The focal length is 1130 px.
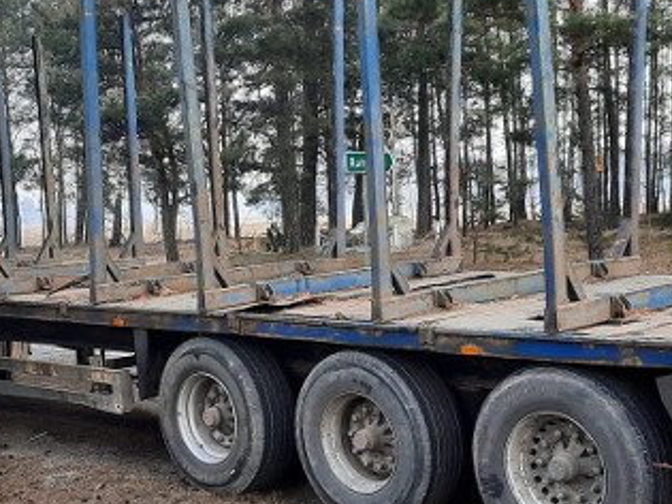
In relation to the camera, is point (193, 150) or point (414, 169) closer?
point (193, 150)

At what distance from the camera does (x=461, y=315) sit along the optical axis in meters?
6.86

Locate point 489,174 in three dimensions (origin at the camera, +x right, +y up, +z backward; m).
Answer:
(4.48, 2.25, -34.23)

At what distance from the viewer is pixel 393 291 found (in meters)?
7.87

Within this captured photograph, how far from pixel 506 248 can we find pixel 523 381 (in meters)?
20.8

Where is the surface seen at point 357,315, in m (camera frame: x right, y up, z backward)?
(0.13, -0.40, -7.05)

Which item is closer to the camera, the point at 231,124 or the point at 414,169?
the point at 231,124

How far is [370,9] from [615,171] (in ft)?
89.2

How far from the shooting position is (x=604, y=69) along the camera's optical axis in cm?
2772

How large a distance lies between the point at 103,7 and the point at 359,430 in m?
24.0

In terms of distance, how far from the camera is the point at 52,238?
11.6 meters

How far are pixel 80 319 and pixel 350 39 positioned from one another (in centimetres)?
1722

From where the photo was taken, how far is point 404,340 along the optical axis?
6457 mm

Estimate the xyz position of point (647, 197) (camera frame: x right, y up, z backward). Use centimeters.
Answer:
(1066, 180, -4038)

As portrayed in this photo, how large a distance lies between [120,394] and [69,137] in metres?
30.8

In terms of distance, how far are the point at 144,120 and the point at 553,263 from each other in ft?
70.6

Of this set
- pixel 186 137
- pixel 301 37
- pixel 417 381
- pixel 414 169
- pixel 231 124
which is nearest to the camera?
pixel 417 381

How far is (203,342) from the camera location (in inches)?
304

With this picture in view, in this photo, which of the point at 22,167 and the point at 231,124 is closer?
the point at 231,124

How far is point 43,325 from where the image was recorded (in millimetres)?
9622

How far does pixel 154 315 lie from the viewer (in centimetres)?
796

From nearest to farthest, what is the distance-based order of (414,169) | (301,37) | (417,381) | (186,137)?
(417,381) → (186,137) → (301,37) → (414,169)

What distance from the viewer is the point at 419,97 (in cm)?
3164
